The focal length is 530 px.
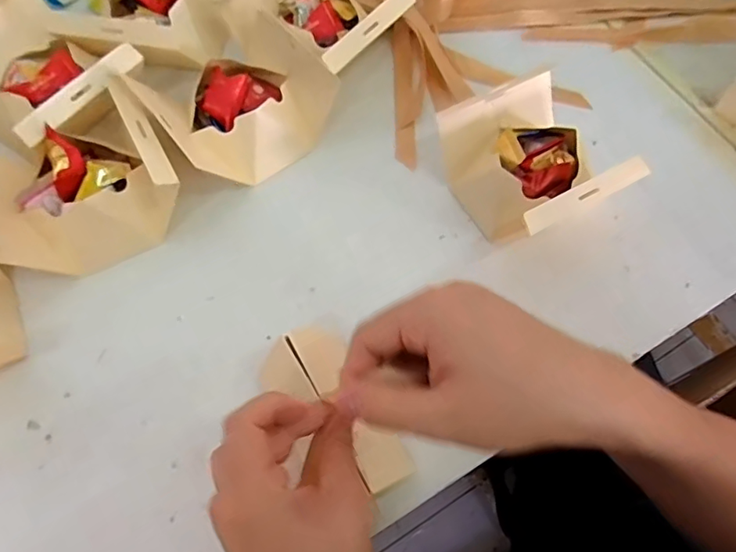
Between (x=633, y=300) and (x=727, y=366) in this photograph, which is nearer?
(x=633, y=300)

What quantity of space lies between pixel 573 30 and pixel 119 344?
22.52 inches

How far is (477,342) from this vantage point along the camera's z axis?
0.839 ft

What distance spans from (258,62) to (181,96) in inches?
3.27

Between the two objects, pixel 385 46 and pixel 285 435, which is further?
pixel 385 46

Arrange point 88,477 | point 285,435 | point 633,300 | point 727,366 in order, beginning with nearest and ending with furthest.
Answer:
point 285,435 → point 88,477 → point 633,300 → point 727,366

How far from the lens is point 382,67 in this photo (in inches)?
22.82

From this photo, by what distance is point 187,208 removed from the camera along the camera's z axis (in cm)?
51.2

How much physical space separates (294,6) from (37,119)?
10.39 inches

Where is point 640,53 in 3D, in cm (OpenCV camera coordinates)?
(30.0, -24.3, 57.0)

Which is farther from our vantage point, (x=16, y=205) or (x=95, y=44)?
(x=95, y=44)

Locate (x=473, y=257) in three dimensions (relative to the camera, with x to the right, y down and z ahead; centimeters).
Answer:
(9.7, -1.6, 47.8)

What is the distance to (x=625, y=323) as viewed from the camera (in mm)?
460

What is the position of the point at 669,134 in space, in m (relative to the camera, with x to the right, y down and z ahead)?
(0.309, -0.145, 0.525)

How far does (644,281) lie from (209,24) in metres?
0.52

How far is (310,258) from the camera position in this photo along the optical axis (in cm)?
49.3

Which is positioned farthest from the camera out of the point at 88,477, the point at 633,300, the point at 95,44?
the point at 95,44

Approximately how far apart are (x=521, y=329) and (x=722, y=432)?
0.476ft

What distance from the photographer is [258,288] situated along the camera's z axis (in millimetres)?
481

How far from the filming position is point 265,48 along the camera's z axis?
1.796 feet

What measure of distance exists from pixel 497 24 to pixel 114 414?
1.850 ft

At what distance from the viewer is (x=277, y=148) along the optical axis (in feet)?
1.70

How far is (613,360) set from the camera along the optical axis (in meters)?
0.27
